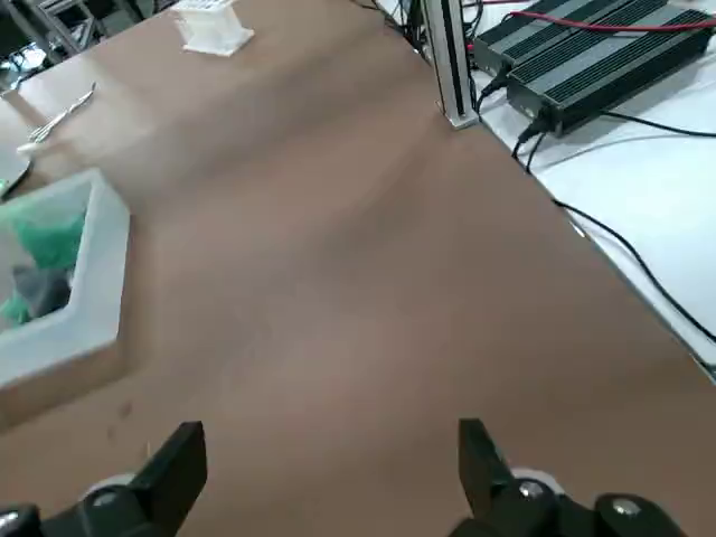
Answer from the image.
Operator: Need depth of pixel (7, 228) from the camera. (in m)
Robot: 0.762 m
Operator: please estimate depth for pixel (361, 160)
(in m)
Robot: 0.707 m
Operator: What's the straight distance from pixel (435, 348) over to pixel (465, 178), in m?
Robot: 0.262 m
